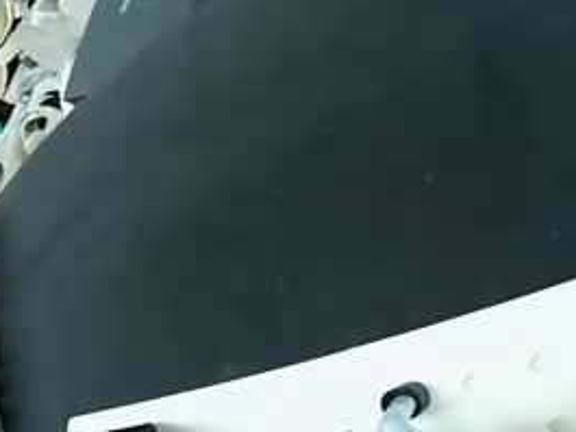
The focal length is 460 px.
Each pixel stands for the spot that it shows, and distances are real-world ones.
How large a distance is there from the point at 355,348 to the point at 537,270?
6.2cm

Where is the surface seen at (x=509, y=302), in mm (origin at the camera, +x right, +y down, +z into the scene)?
(62, 24, 117)

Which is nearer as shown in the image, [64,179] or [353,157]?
[353,157]

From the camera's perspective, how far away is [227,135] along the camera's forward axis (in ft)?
0.647

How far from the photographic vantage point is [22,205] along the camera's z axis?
304 mm

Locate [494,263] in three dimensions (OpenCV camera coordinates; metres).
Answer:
(0.062, 0.014, 0.129)

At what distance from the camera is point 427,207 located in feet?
0.472

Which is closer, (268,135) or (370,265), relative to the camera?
(370,265)

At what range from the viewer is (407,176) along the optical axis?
15.0 centimetres

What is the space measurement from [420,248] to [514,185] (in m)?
0.036

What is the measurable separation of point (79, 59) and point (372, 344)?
0.561 metres

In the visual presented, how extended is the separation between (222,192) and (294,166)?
0.116 feet

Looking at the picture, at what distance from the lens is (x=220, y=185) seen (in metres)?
0.193

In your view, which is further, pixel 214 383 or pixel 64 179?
pixel 64 179

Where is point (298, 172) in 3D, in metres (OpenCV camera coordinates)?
(0.004, -0.016, 0.173)

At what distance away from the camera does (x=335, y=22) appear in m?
0.181

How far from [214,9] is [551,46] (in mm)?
168

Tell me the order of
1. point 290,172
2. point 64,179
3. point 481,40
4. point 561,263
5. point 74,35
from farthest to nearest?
point 74,35
point 64,179
point 290,172
point 481,40
point 561,263

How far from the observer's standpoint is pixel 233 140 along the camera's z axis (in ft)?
0.639

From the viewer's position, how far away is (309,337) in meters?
0.157

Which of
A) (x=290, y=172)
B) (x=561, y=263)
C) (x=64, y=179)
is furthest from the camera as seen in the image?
(x=64, y=179)

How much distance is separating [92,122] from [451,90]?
0.214m

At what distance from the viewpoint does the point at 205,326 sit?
18.3 centimetres
